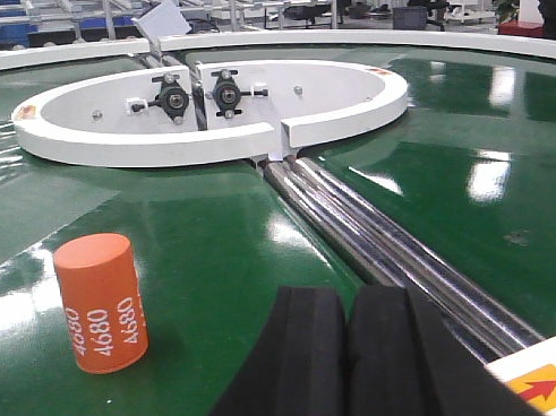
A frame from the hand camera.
* **lens-to-orange capacitor distance:** 33.5 centimeters.
* **length (the orange capacitor):** 8.6 centimeters.
